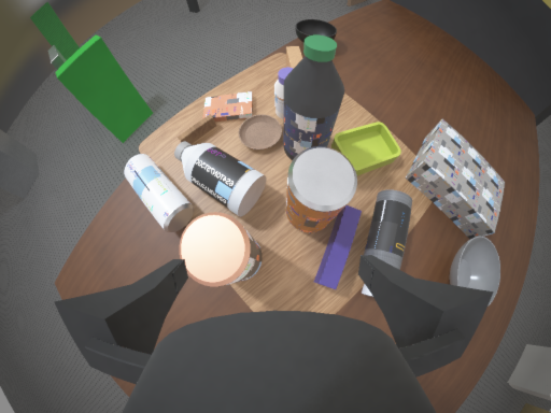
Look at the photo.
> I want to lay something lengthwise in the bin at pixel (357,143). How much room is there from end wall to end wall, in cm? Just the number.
9.2
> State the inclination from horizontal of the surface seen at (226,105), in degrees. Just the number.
0
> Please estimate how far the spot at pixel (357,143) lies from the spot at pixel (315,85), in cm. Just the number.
17.6
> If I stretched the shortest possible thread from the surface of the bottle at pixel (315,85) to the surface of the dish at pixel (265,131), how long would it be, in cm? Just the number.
0.6
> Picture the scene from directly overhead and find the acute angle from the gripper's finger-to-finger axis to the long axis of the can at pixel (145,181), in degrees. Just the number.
44
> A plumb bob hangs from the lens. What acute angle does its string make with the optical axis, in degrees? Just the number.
16
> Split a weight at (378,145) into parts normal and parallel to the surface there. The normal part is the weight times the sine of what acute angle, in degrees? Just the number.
90
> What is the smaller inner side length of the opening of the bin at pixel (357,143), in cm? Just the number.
5.8
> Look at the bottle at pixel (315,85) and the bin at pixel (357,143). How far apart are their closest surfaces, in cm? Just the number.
0.9
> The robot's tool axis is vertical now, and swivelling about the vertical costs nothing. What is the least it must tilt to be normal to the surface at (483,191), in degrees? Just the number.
0
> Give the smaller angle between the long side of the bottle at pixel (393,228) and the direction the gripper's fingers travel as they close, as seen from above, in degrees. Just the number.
69
